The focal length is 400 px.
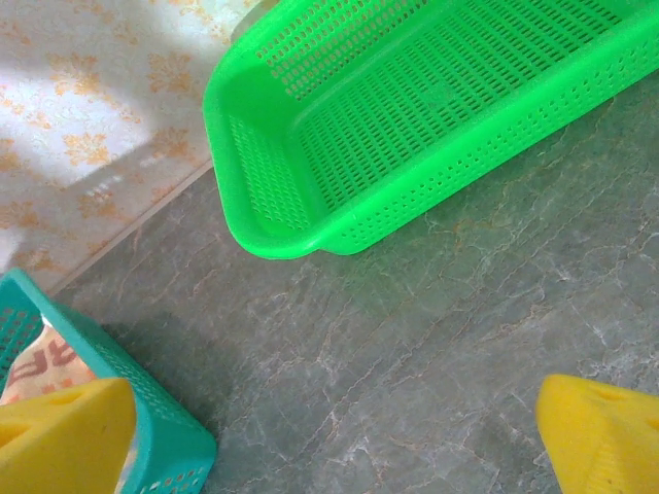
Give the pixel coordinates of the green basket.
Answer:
[310,220]

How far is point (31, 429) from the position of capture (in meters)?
0.07

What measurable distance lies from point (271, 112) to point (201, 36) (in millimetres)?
115

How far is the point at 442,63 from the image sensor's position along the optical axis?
0.38 meters

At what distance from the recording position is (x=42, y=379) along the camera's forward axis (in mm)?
402

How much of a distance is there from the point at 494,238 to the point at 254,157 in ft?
0.72

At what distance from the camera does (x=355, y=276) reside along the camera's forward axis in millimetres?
344

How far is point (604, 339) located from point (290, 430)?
0.761ft

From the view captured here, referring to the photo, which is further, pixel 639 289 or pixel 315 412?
pixel 315 412

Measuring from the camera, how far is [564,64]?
0.716 ft

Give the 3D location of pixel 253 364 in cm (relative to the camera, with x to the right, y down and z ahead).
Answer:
(-7.2, 10.9, 36.2)

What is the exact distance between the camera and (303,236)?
0.26 meters

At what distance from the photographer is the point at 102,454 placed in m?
0.08

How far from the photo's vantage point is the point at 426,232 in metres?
0.33

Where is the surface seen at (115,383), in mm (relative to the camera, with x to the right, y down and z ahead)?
(-48, 31, 87)

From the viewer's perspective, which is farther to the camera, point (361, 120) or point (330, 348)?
point (361, 120)

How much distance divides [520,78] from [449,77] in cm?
6.3

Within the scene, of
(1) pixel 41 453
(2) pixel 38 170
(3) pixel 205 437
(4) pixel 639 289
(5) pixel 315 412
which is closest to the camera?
(1) pixel 41 453
